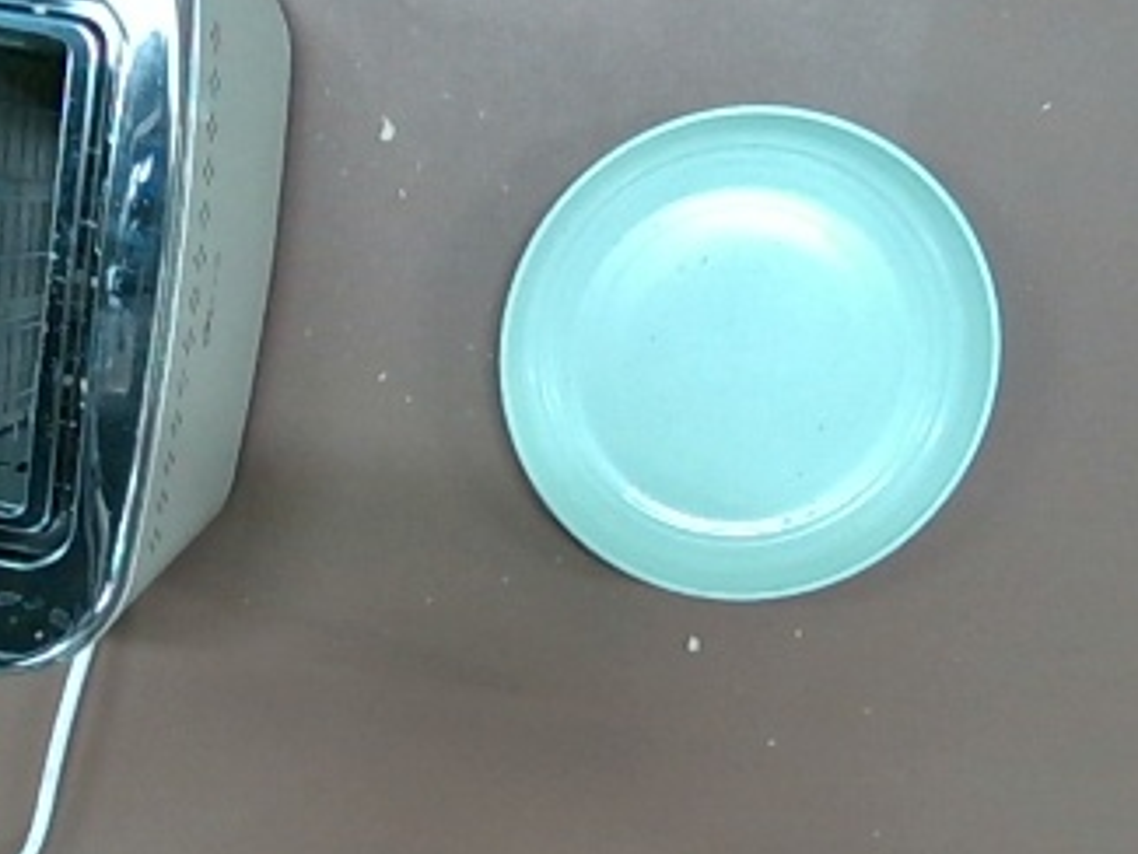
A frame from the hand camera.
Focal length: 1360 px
Is the mint-green plate near column 747, row 348 more than 0.4 m in width?
Options: Yes | No

No

To be centred horizontally in the shot, must the mint-green plate near column 747, row 348 move to the right or to the left?
Options: right | left

left

